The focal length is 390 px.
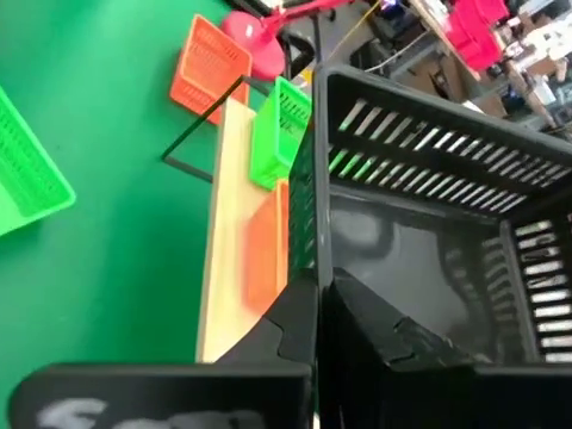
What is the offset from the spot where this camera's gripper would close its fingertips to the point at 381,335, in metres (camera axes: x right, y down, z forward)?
(0.007, 0.001, -0.042)

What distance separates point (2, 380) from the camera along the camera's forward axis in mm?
306

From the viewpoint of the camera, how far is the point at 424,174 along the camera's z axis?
0.185 m

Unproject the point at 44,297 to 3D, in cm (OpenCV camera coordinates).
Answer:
(-22.1, 7.6, 34.9)

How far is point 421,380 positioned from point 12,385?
374 millimetres

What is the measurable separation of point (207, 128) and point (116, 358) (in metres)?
0.345

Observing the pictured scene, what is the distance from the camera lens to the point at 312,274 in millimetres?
100

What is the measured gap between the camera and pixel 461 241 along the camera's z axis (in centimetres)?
20.5

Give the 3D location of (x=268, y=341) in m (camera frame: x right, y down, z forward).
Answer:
(-0.003, 0.021, 0.065)

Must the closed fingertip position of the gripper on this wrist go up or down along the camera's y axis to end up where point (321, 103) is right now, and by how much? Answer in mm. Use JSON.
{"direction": "up", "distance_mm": 55}

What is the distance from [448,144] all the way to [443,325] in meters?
0.082

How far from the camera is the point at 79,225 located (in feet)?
1.299

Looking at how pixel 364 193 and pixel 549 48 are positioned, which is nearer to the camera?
pixel 364 193

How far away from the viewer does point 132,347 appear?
1.267ft

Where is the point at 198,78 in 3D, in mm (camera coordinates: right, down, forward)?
(-138, -214, 609)

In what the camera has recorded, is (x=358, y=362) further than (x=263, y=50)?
No

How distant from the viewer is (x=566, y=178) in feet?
0.621

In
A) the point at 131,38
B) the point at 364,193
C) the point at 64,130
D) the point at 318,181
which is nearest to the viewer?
the point at 318,181

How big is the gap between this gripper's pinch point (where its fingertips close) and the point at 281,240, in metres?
0.207

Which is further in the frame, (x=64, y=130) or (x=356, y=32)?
(x=356, y=32)

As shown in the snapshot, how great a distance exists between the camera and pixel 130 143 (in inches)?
18.81

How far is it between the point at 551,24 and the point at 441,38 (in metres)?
0.921

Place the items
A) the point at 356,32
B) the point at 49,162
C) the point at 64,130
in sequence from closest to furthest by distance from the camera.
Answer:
the point at 49,162, the point at 64,130, the point at 356,32

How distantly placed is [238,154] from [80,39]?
281mm

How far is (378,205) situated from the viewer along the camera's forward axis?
19.3 centimetres

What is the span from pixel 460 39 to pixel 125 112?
279.0cm

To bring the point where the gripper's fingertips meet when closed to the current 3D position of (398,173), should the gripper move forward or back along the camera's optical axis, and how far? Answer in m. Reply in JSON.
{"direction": "forward", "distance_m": 0.074}
